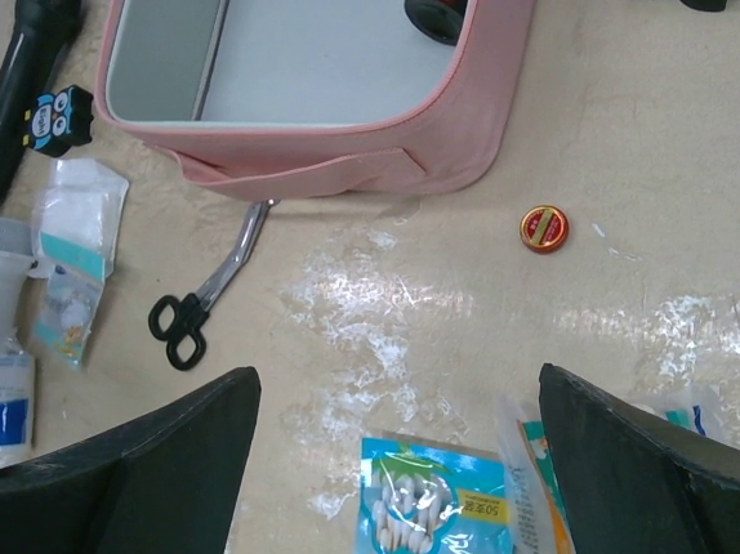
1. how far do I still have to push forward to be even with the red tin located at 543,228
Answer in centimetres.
13.2 centimetres
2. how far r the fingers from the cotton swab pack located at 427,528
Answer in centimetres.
15.6 centimetres
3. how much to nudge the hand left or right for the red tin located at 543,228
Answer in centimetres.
right 7.9 centimetres
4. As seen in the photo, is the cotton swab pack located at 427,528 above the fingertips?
no
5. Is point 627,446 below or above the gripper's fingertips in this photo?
below
